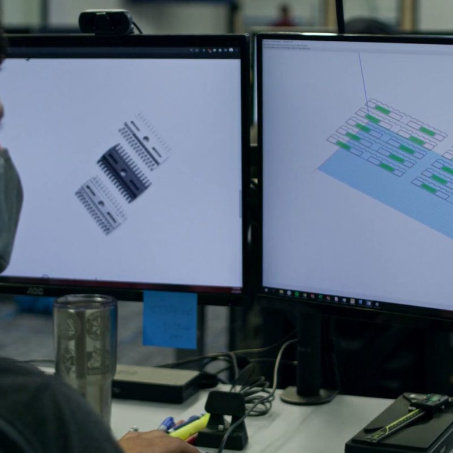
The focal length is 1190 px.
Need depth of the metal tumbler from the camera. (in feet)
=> 5.2ft
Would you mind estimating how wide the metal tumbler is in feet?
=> 0.3ft
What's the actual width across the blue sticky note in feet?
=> 0.3ft
